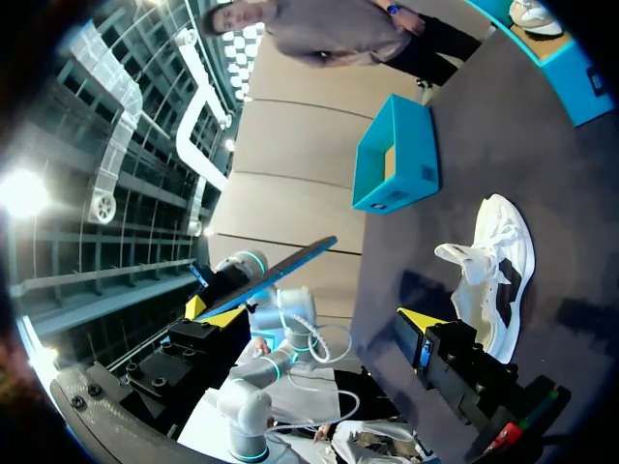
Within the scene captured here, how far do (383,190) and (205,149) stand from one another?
6254 millimetres

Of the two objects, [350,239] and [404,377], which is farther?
[350,239]

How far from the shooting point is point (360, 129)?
73.25 inches

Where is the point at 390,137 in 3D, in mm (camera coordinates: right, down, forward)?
(267, -397, 708)

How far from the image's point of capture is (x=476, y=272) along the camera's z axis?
188mm

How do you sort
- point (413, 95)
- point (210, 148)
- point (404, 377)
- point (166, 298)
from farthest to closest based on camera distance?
point (210, 148) > point (166, 298) > point (413, 95) > point (404, 377)

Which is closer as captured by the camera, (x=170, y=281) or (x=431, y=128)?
(x=431, y=128)

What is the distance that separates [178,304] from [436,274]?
23.255 ft

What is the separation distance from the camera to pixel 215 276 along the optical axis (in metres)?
0.291

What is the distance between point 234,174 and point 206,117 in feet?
14.817

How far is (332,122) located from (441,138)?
164.7 centimetres

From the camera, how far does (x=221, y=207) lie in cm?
169.9

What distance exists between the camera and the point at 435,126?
0.471m

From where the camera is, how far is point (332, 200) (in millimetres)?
1947

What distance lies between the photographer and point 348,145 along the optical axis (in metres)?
1.902

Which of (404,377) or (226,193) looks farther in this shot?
(226,193)

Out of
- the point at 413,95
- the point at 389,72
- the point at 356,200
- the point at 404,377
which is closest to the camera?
the point at 404,377

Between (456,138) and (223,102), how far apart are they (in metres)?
6.446

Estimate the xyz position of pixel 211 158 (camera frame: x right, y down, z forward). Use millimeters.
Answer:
(-3475, -2489, 5317)

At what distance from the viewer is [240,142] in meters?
1.799

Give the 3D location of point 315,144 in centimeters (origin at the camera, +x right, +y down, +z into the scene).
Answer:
(-7.1, -92.7, 187.5)

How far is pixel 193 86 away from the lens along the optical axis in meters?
3.096

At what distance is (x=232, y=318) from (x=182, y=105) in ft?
18.920
